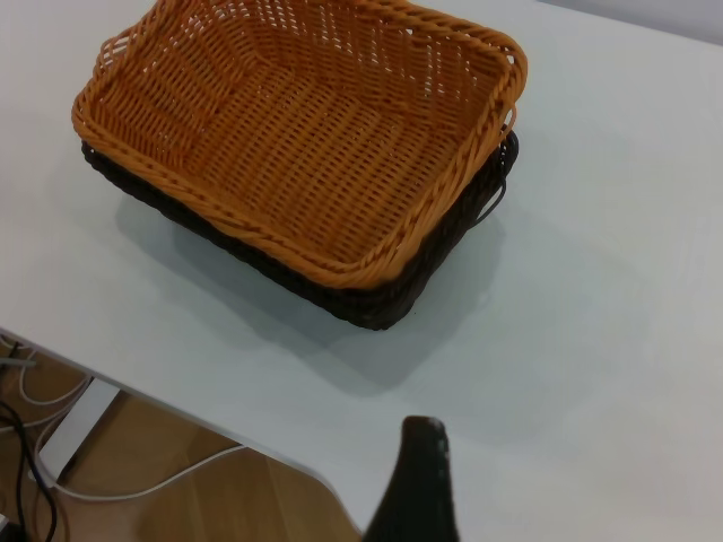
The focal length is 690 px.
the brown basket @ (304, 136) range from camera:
560 mm.
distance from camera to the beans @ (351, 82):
Not in frame.
